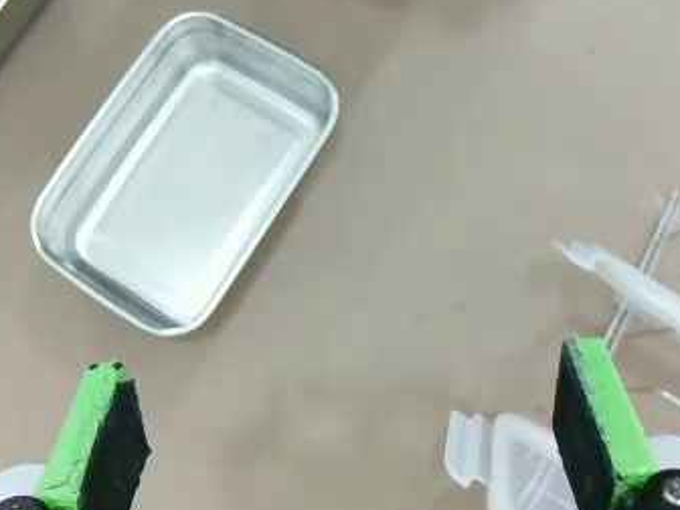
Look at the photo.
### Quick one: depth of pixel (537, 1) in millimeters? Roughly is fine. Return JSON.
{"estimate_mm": 502}

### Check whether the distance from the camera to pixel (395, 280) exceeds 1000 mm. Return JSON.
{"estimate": false}

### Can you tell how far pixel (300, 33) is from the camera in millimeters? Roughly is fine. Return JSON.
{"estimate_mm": 496}

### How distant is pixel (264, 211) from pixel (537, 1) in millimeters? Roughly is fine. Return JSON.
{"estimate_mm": 250}

